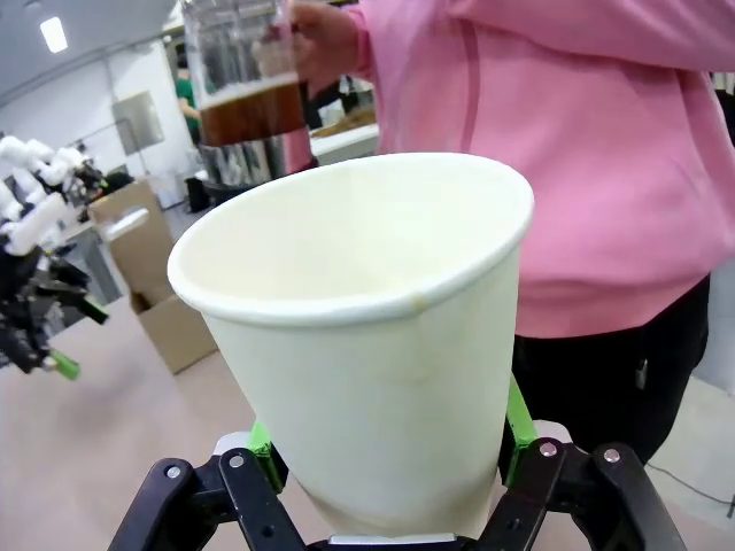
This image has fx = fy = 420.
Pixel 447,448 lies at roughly 8 cm from the camera.
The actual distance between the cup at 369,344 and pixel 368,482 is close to 4 cm.
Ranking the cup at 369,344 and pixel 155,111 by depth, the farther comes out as pixel 155,111.
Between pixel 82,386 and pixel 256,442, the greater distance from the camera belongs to pixel 82,386.
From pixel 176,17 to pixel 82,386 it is 615 cm.
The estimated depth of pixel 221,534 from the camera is 27 cm.
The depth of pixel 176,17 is 462 cm.
